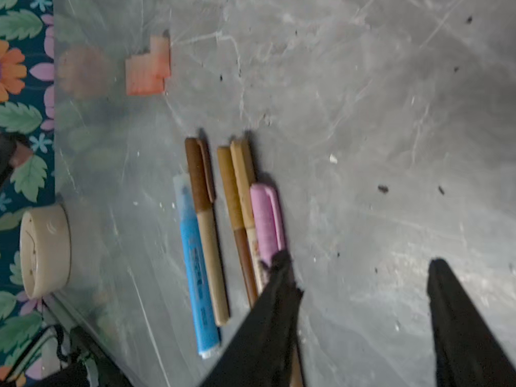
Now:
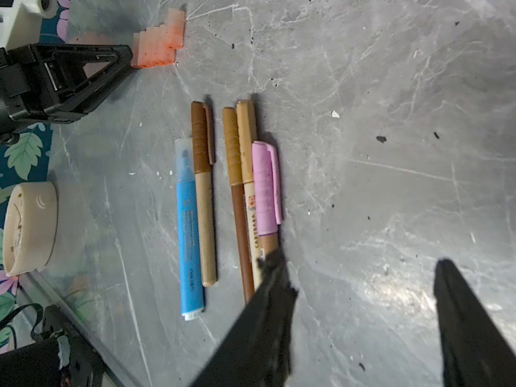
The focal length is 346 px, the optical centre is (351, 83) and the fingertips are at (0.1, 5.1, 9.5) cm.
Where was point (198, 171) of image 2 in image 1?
[199, 210]
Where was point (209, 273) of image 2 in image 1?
[221, 312]
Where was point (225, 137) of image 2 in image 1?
[222, 177]
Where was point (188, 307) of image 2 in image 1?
[205, 345]
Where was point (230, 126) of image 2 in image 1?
[226, 167]
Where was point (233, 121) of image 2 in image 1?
[229, 162]
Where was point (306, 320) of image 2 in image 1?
[320, 365]
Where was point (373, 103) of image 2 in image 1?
[372, 150]
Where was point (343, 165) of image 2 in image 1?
[345, 213]
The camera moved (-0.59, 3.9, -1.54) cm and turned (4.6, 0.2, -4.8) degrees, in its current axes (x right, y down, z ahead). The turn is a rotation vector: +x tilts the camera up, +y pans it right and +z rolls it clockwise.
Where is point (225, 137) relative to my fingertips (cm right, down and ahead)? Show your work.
Same point in image 1: (222, 177)
Lens distortion: small
With the camera's turn undone = (222, 177) rotated by (-4.6, -0.2, 4.8) degrees = (209, 196)
Disparity in y = 196 - 137 = 59 px
Pixels from centre = 196 - 83 = 113 px
Depth = (focal length × move down - pixels from centre × move ahead) / disparity = (346 × 3.9 - 113 × (-1.54)) / 59 = (1349.4 - (-174.02)) / 59 = 1523.42 / 59 = 25.8 cm
Right of the camera ≈ -9.5 cm
Down from the camera ≈ 3.8 cm
Offset = (right, down, depth) - fingertips = (-9.5, 3.8, 25.8) - (0.1, 5.1, 9.5) = (-9.6, -1.3, 16.3) cm
Between the fingers? no
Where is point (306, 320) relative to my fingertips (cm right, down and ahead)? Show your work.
Same point in image 1: (320, 365)
Lens distortion: small
With the camera's turn undone = (320, 365) rotated by (-4.6, -0.2, 4.8) degrees = (290, 411)
Disparity in y = 411 - 320 = 91 px
Pixels from centre = 411 - 83 = 328 px
Depth = (focal length × move down - pixels from centre × move ahead) / disparity = (346 × 3.9 - 328 × (-1.54)) / 91 = (1349.4 - (-505.12)) / 91 = 1854.52 / 91 = 20.4 cm
Right of the camera ≈ -2.7 cm
Down from the camera ≈ 13.1 cm
Offset = (right, down, depth) - fingertips = (-2.7, 13.1, 20.4) - (0.1, 5.1, 9.5) = (-2.8, 8.0, 10.9) cm
Between the fingers? no
